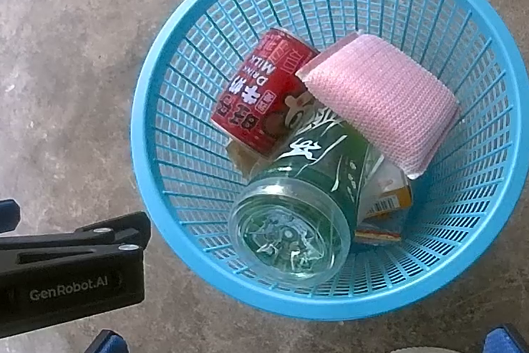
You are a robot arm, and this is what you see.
### Hooking the pink sponge and towing it rightward across the picture would take it which way, away from the centre or toward the centre?
Away from the centre.

### Relative to the pink sponge, is the camera's pointing error a leftward one?
Yes.

